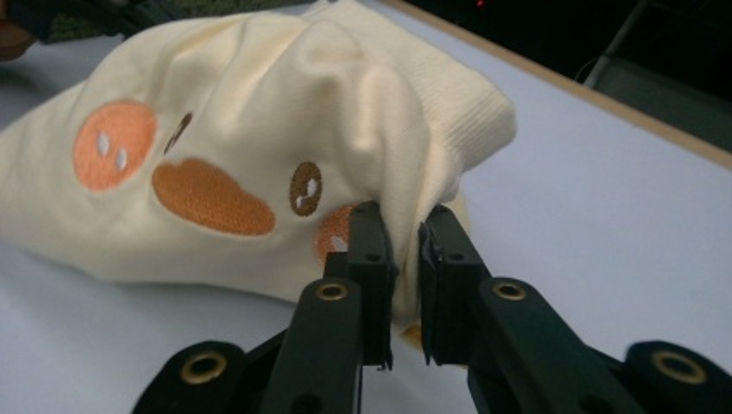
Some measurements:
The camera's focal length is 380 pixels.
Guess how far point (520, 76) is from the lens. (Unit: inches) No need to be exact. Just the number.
15

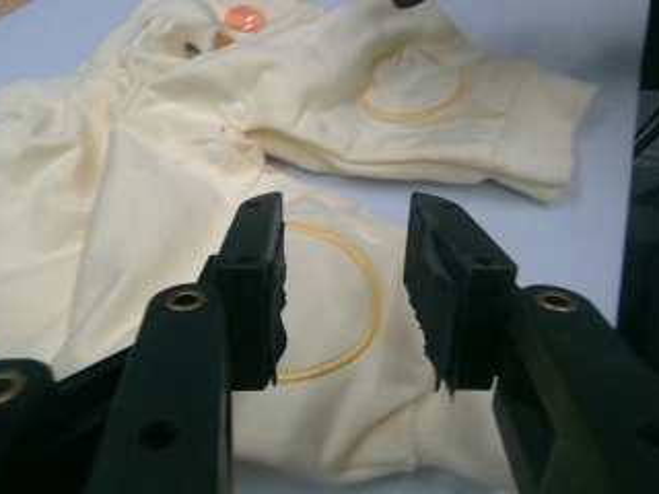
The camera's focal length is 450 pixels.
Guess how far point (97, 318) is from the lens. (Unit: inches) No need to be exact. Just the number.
7

